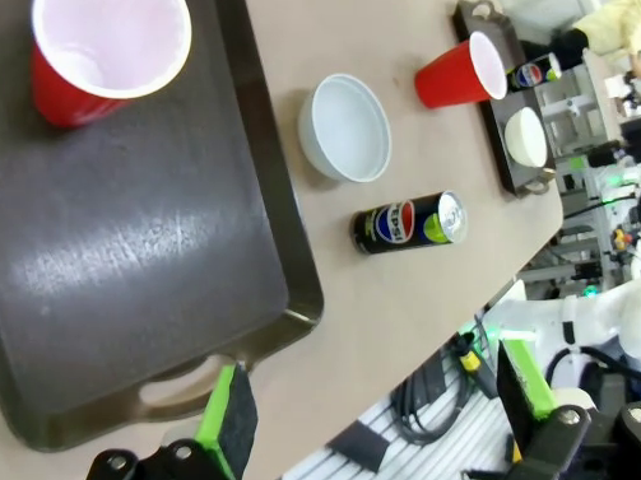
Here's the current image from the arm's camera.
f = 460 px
Prompt: The dark can seen at [432, 219] is fixed in place; which horizontal direction should the tray seen at [131, 245] be shifted to reach it?
[a] right
[b] left
Response: a

Prompt: The bowl seen at [344, 133] is the destination. Which way should the red cup seen at [467, 75] be pushed: left or right?
[a] right
[b] left
Response: b

Prompt: Would the gripper, opening to 200mm, be wide enough for the red cup seen at [467, 75]?
[a] No
[b] Yes
Response: b

Prompt: On screen, relative to the bowl seen at [344, 133], is the dark can seen at [432, 219] up or down?
[a] down
[b] up
Response: a

Prompt: If the red cup seen at [467, 75] were pushed to the tray seen at [131, 245], would it move closer to the viewer or farther from the viewer?
[a] closer
[b] farther
Response: a

Prompt: Quick one: the dark can seen at [432, 219] wider than 30mm?
[a] No
[b] Yes
Response: b

Prompt: Which way, up or down in the image, would the red cup seen at [467, 75] have to slide to end up at the tray seen at [131, 245]?
[a] up
[b] down
Response: b

Prompt: Relative to where the bowl seen at [344, 133] is, is the tray seen at [131, 245] farther from the lens or closer to it?
[a] farther
[b] closer
Response: b

